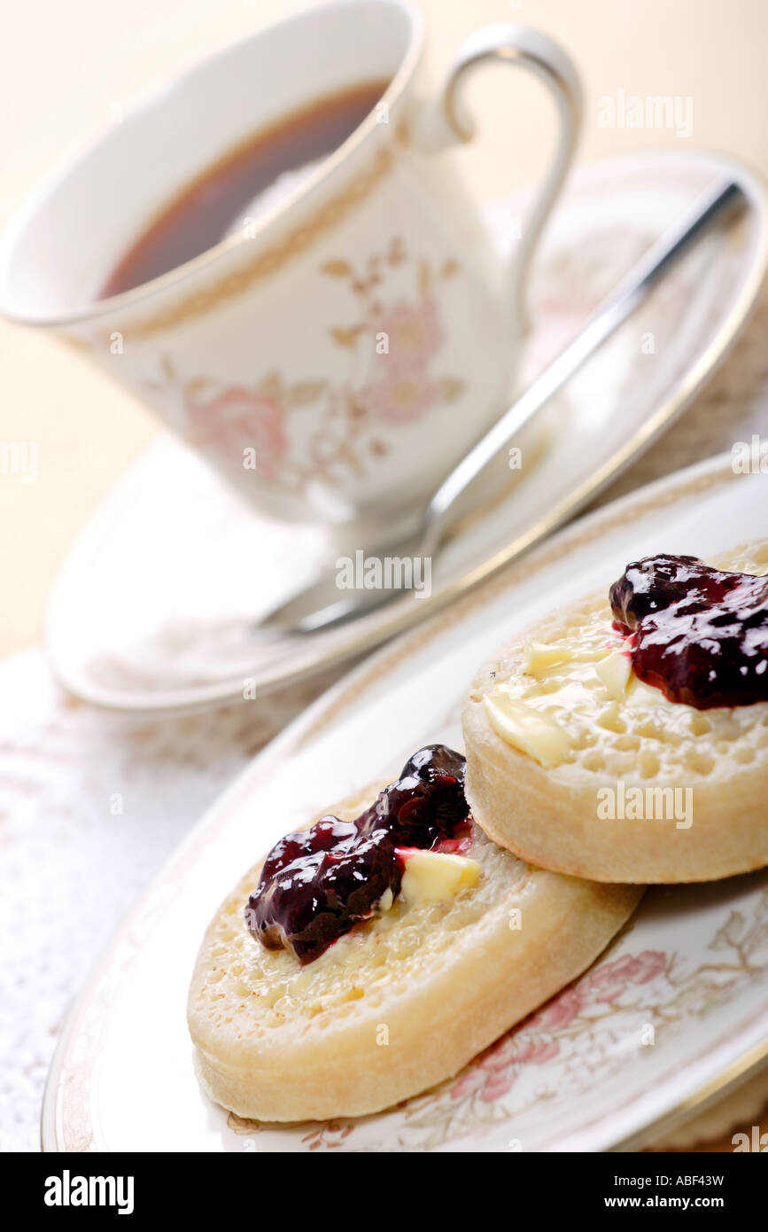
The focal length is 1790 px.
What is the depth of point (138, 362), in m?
0.33
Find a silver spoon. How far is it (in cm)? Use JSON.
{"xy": [520, 413], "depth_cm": 34.2}
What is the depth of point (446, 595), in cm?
31.8
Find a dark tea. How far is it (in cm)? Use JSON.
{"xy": [242, 185], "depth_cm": 36.0}
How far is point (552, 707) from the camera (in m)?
0.25
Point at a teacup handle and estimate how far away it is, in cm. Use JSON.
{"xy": [463, 126], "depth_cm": 33.7}
